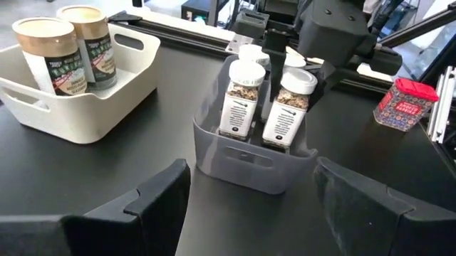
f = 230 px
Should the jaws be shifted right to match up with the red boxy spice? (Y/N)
Y
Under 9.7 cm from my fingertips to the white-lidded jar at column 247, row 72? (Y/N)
N
